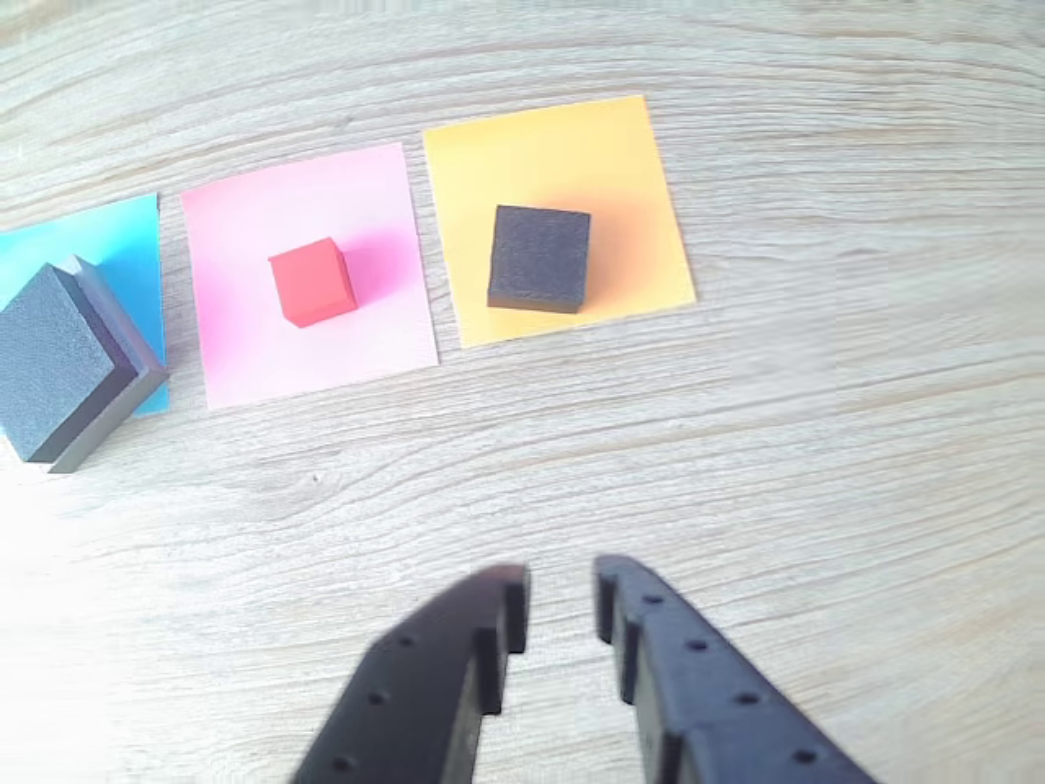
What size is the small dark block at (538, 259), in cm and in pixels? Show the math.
Actual span ~ 5.8 cm
Opposite edges: (534, 311), (543, 210)
Span in pixels = sqrt((543 - 534)**2 + (311 - 210)**2) = 101 px
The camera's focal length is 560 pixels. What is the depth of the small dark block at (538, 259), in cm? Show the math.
Depth = focal length * actual span / span in pixels = 560 * 5.8 / 101 = 32.2 cm
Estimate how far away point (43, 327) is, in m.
0.308
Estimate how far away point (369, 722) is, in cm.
7.9
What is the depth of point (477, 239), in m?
0.350
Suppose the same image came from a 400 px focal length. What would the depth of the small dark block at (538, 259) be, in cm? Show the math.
Depth = focal length * actual span / span in pixels = 400 * 5.8 / 101 = 23.0 cm
